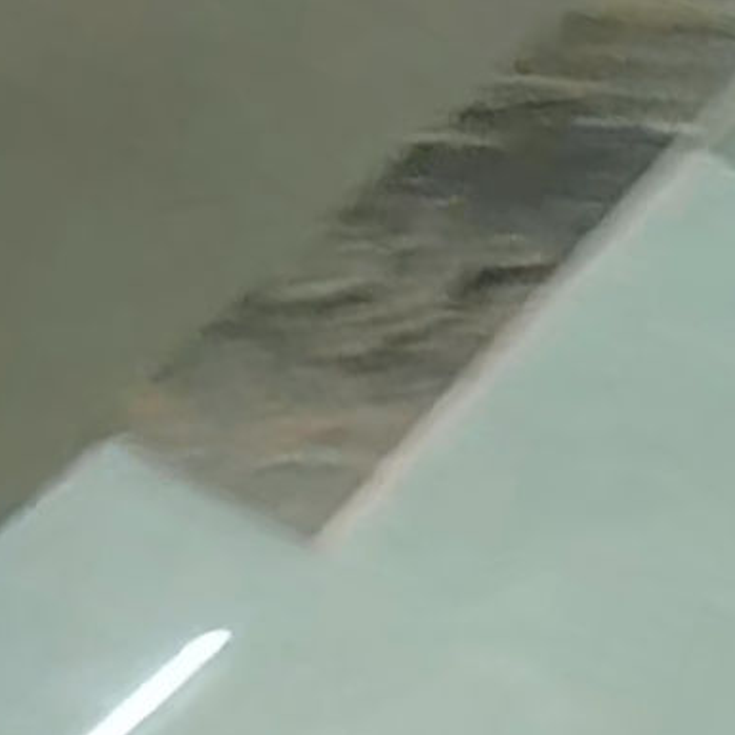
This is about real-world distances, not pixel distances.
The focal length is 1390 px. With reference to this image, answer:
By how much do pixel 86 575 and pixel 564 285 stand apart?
0.30m

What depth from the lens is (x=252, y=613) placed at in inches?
23.34

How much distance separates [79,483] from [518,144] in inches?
13.38

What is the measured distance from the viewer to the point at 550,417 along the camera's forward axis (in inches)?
27.04

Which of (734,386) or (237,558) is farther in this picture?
(734,386)

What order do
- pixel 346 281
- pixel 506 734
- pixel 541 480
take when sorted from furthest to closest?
pixel 346 281 > pixel 541 480 > pixel 506 734

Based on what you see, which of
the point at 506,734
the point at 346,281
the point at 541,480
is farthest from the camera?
the point at 346,281

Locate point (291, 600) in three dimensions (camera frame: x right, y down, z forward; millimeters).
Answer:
(-33, 101, 601)

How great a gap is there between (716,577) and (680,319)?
6.31 inches

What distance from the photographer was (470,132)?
818 mm

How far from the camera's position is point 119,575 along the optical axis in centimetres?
59.0

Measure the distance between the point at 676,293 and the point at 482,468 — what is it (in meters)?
0.17

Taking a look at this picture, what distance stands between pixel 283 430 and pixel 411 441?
0.06 m

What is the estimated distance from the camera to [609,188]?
806 millimetres

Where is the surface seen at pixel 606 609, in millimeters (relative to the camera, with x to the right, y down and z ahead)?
(108, 110, 621)

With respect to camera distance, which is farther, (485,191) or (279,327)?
(485,191)

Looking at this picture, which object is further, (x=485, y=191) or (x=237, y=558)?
(x=485, y=191)

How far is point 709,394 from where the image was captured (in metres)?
0.70

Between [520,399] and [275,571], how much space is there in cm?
16.1

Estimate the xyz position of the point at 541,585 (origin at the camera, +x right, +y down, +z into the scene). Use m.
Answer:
(0.079, 0.099, 0.627)

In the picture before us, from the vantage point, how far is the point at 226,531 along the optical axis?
2.022 feet

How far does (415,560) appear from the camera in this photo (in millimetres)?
626

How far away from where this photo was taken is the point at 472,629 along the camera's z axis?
1.995 ft
